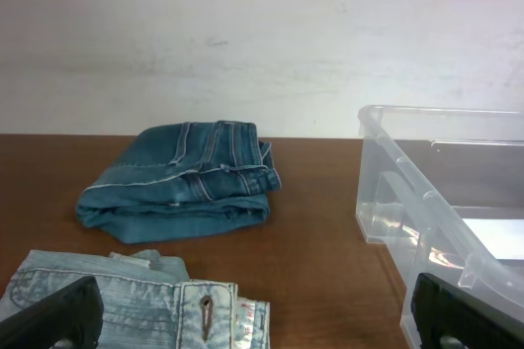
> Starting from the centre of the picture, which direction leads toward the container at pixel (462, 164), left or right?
right
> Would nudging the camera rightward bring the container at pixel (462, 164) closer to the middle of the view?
yes
